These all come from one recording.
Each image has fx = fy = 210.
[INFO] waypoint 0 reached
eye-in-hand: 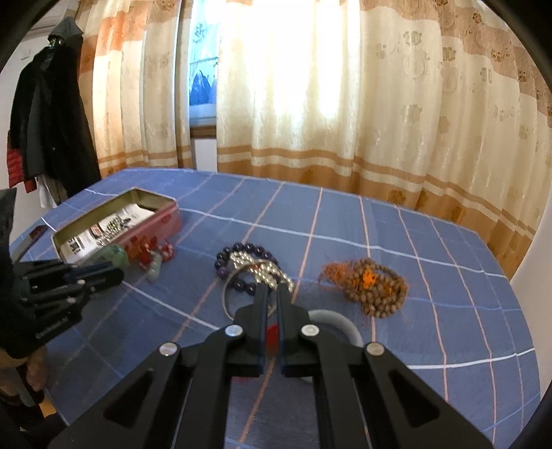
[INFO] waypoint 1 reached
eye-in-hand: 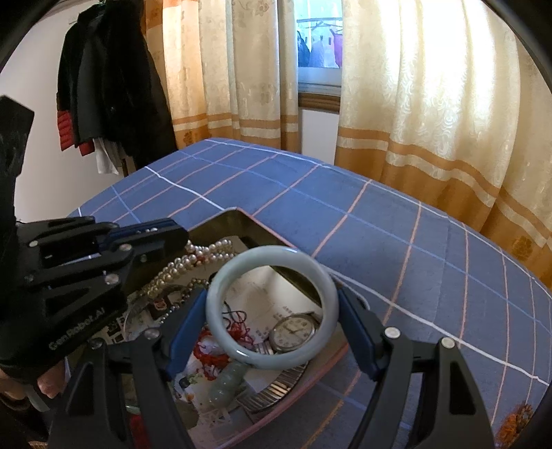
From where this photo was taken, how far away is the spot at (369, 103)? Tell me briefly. The spot at (369, 103) sits 18.8 in from the camera.
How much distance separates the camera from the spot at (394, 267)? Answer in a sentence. The spot at (394, 267) lies at roughly 7.3 in from the camera.
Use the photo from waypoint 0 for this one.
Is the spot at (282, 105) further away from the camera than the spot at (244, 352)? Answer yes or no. yes
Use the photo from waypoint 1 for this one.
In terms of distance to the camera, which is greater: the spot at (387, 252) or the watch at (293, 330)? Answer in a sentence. As for the spot at (387, 252) and the watch at (293, 330), the farther away is the spot at (387, 252).
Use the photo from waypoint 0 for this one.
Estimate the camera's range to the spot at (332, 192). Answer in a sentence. The camera sees the spot at (332, 192) at a depth of 17.6 in.
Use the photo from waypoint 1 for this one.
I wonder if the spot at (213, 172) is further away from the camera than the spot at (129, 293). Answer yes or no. yes
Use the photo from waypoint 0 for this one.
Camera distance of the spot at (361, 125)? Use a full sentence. The camera's distance to the spot at (361, 125) comes out to 24.9 in.
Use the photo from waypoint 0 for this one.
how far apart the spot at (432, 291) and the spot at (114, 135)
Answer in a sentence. The spot at (114, 135) lies at a distance from the spot at (432, 291) of about 56.1 in.
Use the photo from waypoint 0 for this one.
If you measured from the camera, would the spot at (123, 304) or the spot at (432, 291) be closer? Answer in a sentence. Of the two, the spot at (123, 304) and the spot at (432, 291), the one nearest the camera is the spot at (123, 304).
